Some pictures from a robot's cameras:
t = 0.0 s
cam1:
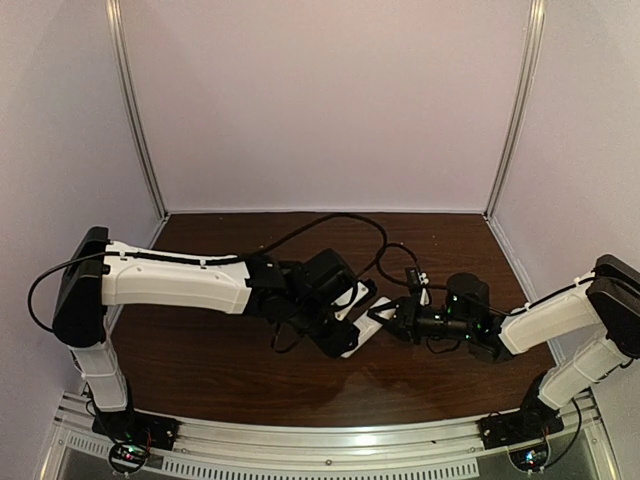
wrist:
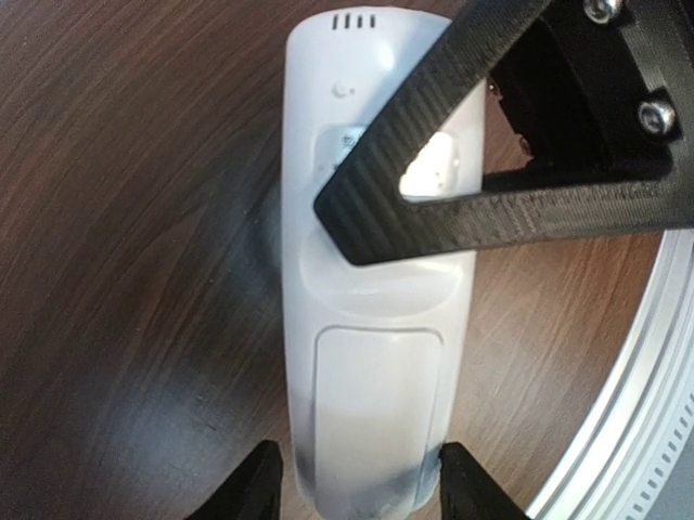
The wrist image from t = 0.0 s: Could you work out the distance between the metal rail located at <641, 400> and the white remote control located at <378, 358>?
249mm.
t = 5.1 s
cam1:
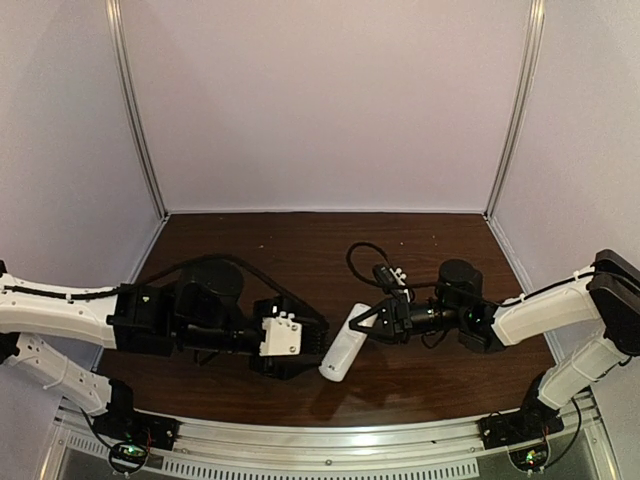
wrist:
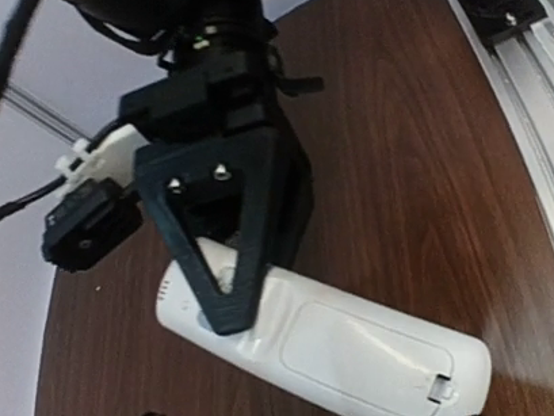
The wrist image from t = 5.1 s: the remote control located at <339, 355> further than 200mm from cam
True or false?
False.
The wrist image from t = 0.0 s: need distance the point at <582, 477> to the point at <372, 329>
229mm.
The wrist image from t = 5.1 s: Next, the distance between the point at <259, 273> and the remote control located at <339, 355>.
43mm.
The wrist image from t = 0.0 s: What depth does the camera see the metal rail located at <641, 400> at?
198mm.
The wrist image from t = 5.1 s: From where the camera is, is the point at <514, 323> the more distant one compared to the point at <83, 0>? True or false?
True.
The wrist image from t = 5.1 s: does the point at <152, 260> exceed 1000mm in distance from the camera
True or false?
False.
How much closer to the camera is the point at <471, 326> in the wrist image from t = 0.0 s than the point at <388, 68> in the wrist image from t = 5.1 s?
239mm.
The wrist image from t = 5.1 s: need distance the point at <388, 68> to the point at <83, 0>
318mm.
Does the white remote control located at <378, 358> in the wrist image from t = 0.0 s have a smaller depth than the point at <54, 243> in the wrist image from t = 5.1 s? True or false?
True.
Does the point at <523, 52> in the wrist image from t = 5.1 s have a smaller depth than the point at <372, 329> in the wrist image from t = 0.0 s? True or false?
False.
